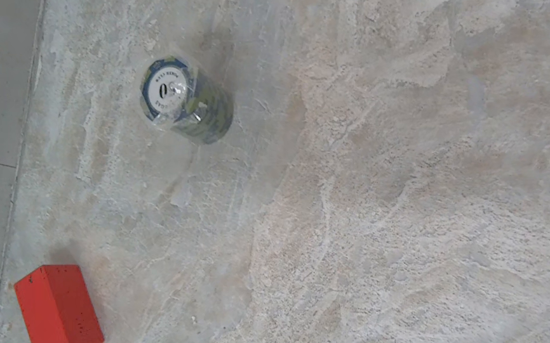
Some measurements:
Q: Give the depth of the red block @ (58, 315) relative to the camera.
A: 29.3 cm.
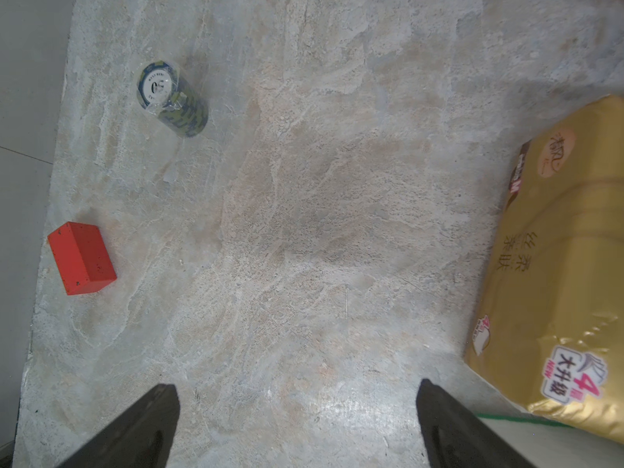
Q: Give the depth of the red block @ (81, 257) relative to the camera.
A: 22.2 cm.
